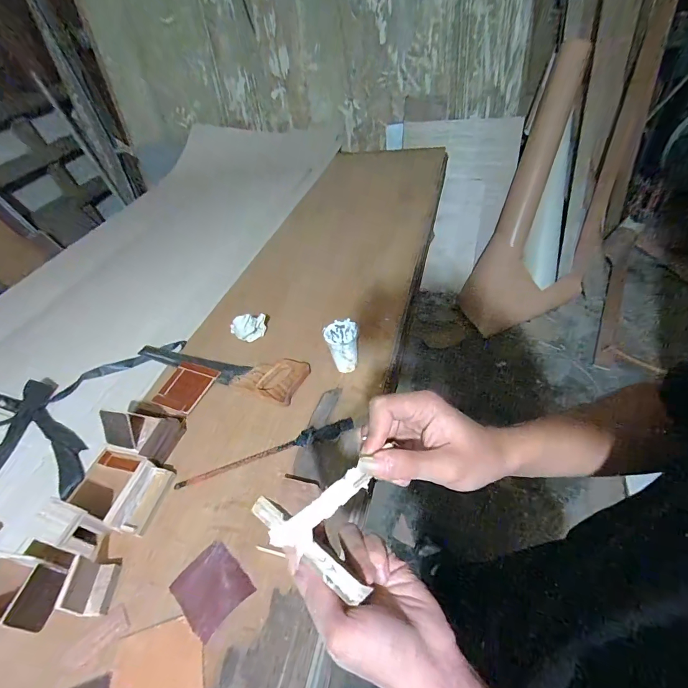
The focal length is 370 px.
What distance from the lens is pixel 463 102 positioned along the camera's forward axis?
2.119 m

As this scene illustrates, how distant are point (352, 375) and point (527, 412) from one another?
1180 mm

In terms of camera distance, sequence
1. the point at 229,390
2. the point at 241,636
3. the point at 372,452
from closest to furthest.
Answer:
1. the point at 372,452
2. the point at 241,636
3. the point at 229,390

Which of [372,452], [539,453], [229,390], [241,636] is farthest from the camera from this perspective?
[229,390]

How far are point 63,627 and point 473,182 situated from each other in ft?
7.086

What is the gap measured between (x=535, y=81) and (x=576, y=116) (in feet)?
1.639

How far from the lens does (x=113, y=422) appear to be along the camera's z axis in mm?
631

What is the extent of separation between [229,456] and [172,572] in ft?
0.599

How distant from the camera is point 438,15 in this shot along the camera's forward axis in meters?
1.738

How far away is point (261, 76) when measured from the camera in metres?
2.060

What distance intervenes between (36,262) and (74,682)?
2229mm

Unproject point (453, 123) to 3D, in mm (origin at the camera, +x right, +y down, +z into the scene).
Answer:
(535, -1081, 1804)

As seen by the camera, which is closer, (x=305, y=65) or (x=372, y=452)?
(x=372, y=452)

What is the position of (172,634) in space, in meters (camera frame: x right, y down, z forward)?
(-0.221, 0.373, 0.473)

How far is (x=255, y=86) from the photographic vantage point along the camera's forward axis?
209.1 centimetres

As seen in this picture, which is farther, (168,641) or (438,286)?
(438,286)

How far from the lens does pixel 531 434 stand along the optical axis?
302 mm

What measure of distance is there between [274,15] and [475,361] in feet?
6.703

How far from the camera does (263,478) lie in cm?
61.2

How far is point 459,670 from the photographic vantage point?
249 mm

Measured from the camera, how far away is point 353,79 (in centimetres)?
193.0

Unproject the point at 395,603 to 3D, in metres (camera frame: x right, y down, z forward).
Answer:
(0.038, 0.192, 0.272)

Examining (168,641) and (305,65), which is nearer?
(168,641)
